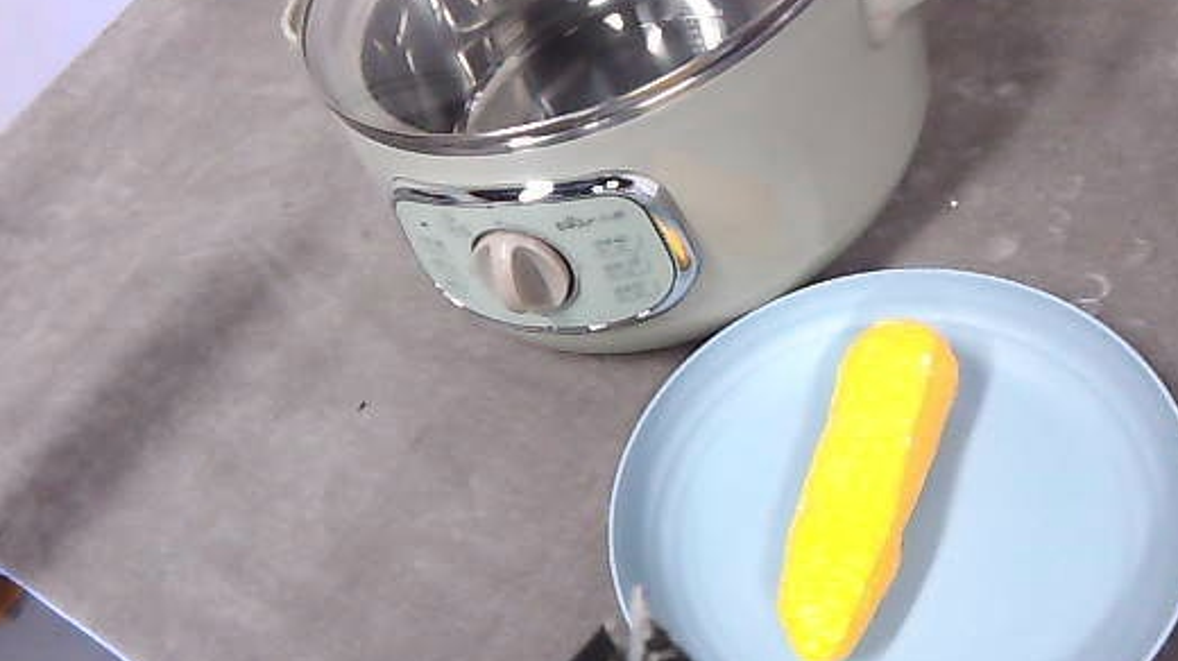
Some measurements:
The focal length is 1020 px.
The glossy yellow corn cob width in millimetres? Roughly is fine.
37

Depth of the light-blue plate from the viewer in millimetres? Roughly is fine.
349

So how long's the glossy yellow corn cob in millimetres? Roughly is fine.
128

Where along the depth axis is the glossy yellow corn cob, counting from the camera in millimetres? Roughly is fine.
356

